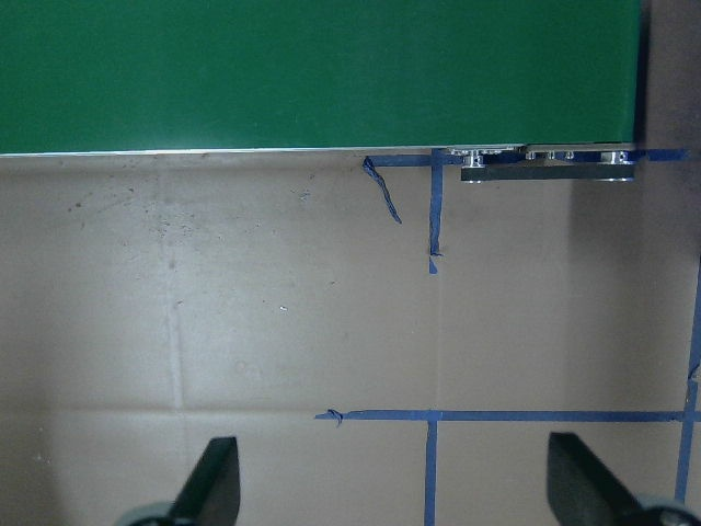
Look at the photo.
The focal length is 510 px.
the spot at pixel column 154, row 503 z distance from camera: 52.0 cm
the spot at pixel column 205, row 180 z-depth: 46.3 cm
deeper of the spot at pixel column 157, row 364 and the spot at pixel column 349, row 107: the spot at pixel column 157, row 364
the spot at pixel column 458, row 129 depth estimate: 37.4 cm
